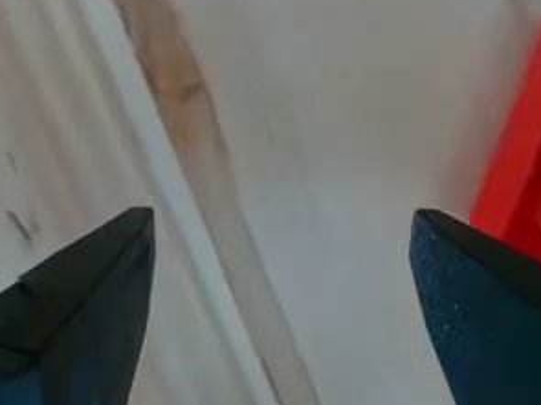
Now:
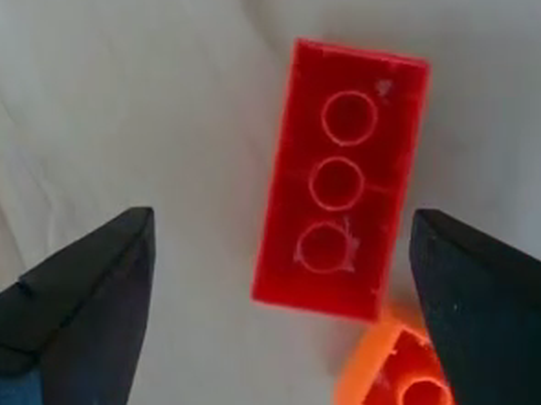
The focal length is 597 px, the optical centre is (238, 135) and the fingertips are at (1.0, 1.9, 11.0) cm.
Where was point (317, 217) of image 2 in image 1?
out of view
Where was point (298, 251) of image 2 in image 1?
[539, 215]
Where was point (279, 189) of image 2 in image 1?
[539, 152]
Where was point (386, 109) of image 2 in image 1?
out of view
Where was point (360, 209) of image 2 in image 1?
out of view
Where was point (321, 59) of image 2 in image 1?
out of view
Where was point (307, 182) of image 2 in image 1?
out of view
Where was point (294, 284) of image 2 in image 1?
[535, 243]
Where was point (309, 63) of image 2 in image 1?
out of view
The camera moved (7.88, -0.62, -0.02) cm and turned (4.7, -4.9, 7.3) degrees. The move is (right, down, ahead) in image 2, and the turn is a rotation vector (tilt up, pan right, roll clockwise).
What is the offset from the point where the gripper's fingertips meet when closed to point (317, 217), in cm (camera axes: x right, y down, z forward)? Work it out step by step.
In image 1: out of view, so can't triangulate
Depth ≈ 14.0 cm
Right of the camera = (x − centre x) × depth ÷ focal length = (317 − 238) × 14.0 ÷ 597 = 1.9 cm
Down from the camera = (y − centre y) × depth ÷ focal length = (217 − 135) × 14.0 ÷ 597 = 1.9 cm
Offset = (right, down, depth) − fingertips = (1.9, 1.9, 14.0) − (1.0, 1.9, 11.0) = (0.9, 0.0, 3.0) cm
If I closed now, would that point be between the fingertips? no
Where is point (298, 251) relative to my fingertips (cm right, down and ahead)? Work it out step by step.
In image 1: (539, 215)
Lens distortion: small
Corrected for the turn = (539, 215) rotated by (-4.7, 4.9, -7.3) degrees = (622, 226)
Parallax in x = 622 − 298 = 324 px
Pixels from centre = 622 − 238 = 384 px
Depth = (focal length × move right − pixels from centre × move ahead) ÷ parallax = (597 × 7.88 − 384 × (-0.02)) ÷ 324 = (4704.36 − (-7.68)) ÷ 324 = 4712.04 ÷ 324 = 14.5 cm
Right of the camera = (x − centre x) × depth ÷ focal length = (298 − 238) × 14.5 ÷ 597 = 1.5 cm
Down from the camera = (y − centre y) × depth ÷ focal length = (251 − 135) × 14.5 ÷ 597 = 2.8 cm
Offset = (right, down, depth) − fingertips = (1.5, 2.8, 14.5) − (1.0, 1.9, 11.0) = (0.5, 0.9, 3.5) cm
If I closed now, would that point be between the fingertips? no
